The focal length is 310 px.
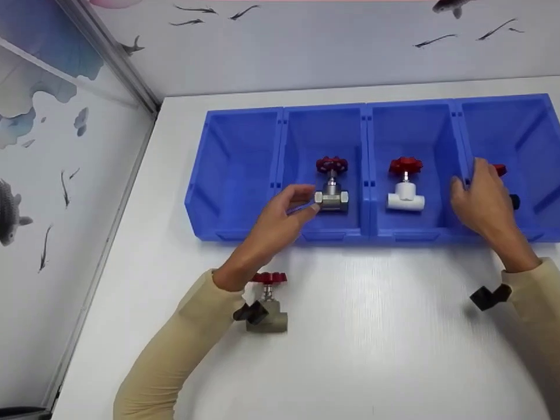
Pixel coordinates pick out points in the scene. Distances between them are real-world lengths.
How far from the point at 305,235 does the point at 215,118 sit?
0.289 metres

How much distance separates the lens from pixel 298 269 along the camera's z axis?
21.71 inches

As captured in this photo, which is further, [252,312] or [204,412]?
[204,412]

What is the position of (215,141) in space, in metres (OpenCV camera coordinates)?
(-0.126, -0.135, 0.622)

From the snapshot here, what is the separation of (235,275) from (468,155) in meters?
0.398

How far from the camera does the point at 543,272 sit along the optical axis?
354mm

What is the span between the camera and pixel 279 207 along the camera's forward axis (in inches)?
16.79

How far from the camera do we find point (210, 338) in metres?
0.403

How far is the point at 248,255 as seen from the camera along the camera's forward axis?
39.5cm

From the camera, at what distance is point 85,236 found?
682 millimetres

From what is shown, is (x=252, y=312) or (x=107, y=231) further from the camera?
(x=107, y=231)

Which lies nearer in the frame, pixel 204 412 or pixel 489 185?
pixel 489 185

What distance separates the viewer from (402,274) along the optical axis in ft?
1.667

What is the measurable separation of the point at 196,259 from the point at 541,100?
668 mm

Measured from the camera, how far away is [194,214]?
21.77 inches

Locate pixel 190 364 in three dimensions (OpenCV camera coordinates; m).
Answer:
(-0.110, 0.193, 0.400)

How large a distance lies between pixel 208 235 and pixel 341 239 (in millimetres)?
236

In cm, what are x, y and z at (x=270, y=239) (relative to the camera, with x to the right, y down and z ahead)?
(-1.2, 3.7, 39.5)

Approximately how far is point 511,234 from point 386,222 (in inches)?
8.17

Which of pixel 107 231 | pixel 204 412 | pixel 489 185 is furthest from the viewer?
pixel 107 231

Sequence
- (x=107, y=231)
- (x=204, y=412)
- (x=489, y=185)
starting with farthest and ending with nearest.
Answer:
(x=107, y=231) → (x=204, y=412) → (x=489, y=185)

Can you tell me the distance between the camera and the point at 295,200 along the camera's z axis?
49.8 cm

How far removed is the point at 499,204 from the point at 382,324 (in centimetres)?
24.7
